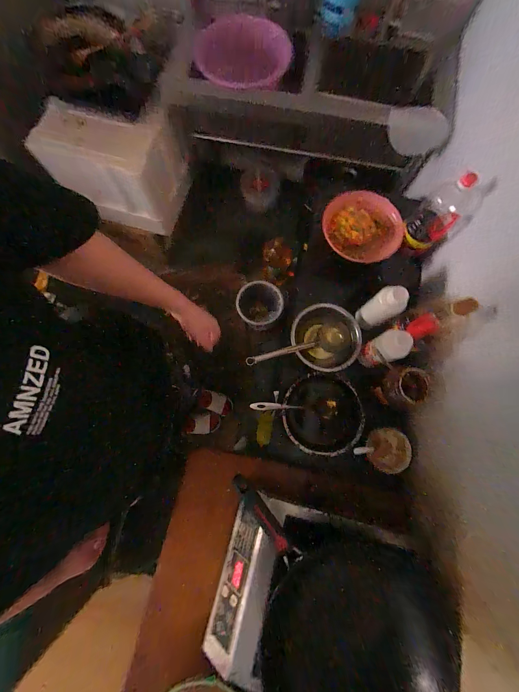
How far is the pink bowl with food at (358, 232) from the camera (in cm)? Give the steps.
Opposite edges: (321, 227), (405, 227)
Real size ~ 27.0 cm
Apparent size = 405 - 321 = 84 px
Focal length ~ 260 px
Distance = focal length * real size / apparent size = 260 * 27.0 / 84 = 83.6 cm
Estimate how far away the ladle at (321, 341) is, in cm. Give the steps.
Opposite edges: (248, 365), (342, 325)
Real size ~ 28.8 cm
Apparent size = sqrt((342 - 248)**2 + (365 - 325)**2) = 102 px
Distance = focal length * real size / apparent size = 260 * 28.8 / 102 = 73.4 cm
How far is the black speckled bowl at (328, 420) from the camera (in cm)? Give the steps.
Opposite edges: (324, 374), (324, 456)
Real size ~ 23.3 cm
Apparent size = 456 - 374 = 82 px
Distance = focal length * real size / apparent size = 260 * 23.3 / 82 = 73.9 cm
